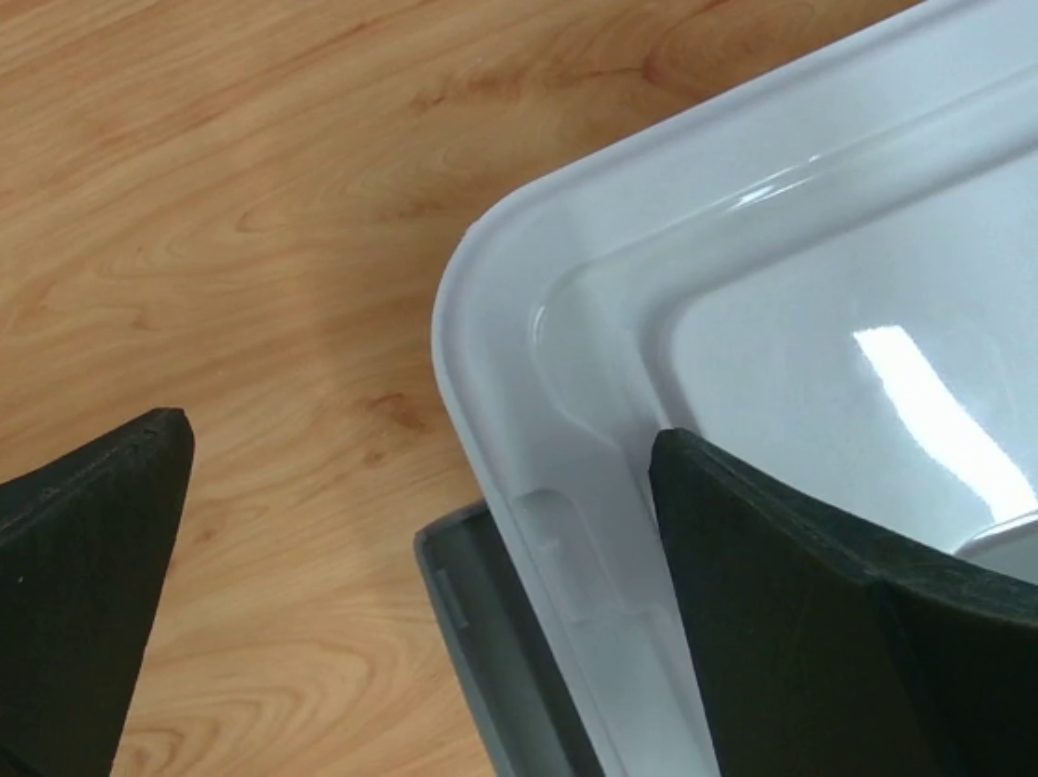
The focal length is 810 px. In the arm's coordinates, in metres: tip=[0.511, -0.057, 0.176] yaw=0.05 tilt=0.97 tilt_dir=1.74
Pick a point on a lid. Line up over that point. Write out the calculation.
Lid: at (858, 276)
Where the gripper would land: (497, 423)
Offset right in the picture ≈ 0.083 m
Offset up in the picture ≈ 0.032 m
Picture right, in the arm's axes = (cos(yaw), sin(yaw)) = (cos(0.05), sin(0.05)) = (0.999, 0.050)
Picture up, in the arm's axes = (-sin(yaw), cos(yaw)) = (-0.050, 0.999)
Move = offset right × picture right + offset up × picture up = 0.083 × (0.999, 0.050) + 0.032 × (-0.050, 0.999) = (0.081, 0.036) m
New position = tip + move = (0.511, -0.057) + (0.081, 0.036) = (0.592, -0.021) m
Length of the move = √(0.081² + 0.036²) = 0.089 m
Lined up already (within 0.02 m)? 0.089 ≥ 0.02, so no
